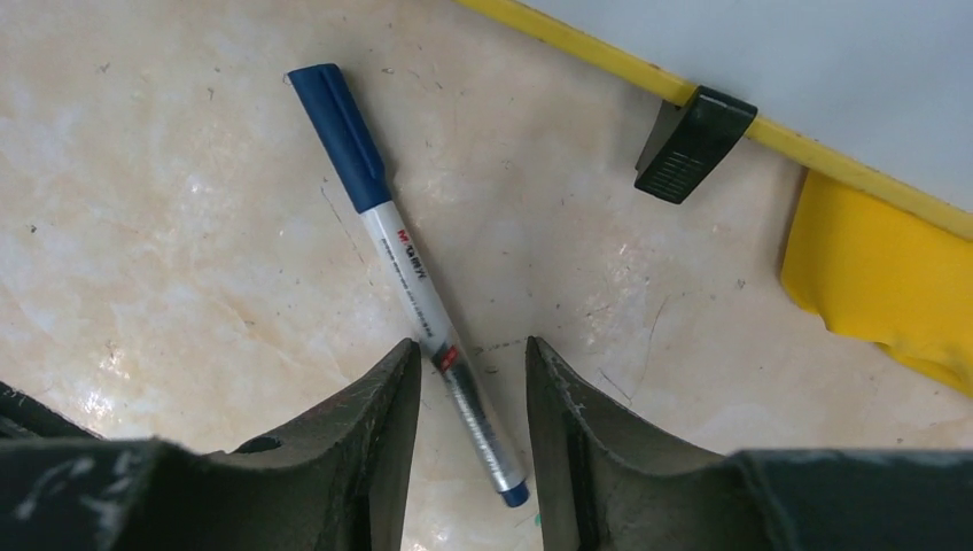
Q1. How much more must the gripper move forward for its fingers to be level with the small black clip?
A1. 1.1 cm.

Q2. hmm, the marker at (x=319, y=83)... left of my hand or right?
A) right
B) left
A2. B

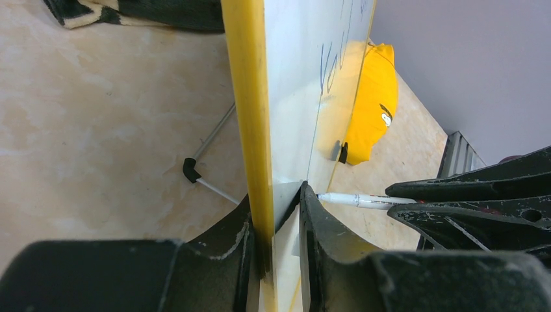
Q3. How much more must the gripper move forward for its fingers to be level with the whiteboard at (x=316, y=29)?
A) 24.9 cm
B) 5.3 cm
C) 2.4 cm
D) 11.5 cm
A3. C

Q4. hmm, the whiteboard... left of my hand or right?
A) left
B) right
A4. B

